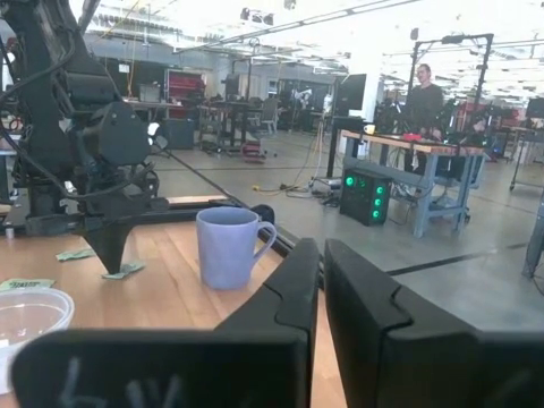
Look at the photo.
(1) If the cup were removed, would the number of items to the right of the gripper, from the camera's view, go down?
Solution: No
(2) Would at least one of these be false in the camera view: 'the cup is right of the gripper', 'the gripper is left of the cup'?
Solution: Yes
